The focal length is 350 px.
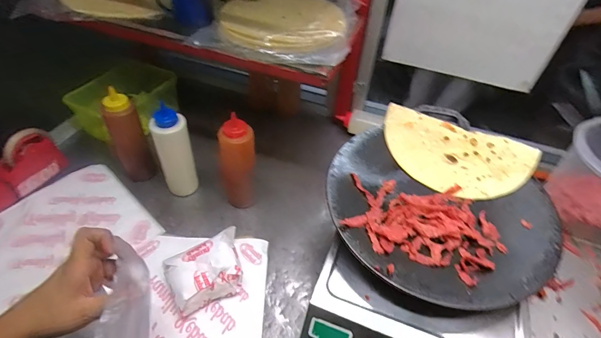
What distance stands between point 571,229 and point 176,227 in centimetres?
75.0

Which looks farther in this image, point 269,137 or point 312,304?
point 269,137

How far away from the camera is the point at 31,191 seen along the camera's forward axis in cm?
69.5

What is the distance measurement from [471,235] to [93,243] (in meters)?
0.493

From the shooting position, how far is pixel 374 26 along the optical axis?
745mm

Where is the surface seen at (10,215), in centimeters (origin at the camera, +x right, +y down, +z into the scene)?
(-54.1, 8.7, 65.3)

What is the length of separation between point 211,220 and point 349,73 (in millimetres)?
468

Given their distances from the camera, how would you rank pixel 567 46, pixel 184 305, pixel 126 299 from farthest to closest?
pixel 567 46, pixel 184 305, pixel 126 299

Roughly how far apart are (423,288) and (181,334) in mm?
363

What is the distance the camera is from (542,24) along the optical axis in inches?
24.77

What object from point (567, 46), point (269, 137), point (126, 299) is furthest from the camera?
point (567, 46)

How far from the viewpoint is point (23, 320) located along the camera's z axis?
1.256 feet

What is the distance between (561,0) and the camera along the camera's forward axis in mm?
595

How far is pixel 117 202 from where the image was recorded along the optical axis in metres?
0.706

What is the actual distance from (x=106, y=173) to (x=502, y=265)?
0.750m

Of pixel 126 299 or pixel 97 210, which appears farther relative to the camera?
pixel 97 210

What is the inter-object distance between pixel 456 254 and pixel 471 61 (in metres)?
0.430

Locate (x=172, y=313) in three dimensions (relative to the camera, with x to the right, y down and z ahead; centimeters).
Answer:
(-20.3, 22.9, 55.5)

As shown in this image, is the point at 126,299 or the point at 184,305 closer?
the point at 126,299

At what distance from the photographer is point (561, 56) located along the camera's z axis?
1.473m

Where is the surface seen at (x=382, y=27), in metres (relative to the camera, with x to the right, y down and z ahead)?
(0.175, -0.301, 0.744)

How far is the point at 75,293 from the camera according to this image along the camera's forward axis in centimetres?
39.7

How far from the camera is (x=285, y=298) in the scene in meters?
0.589
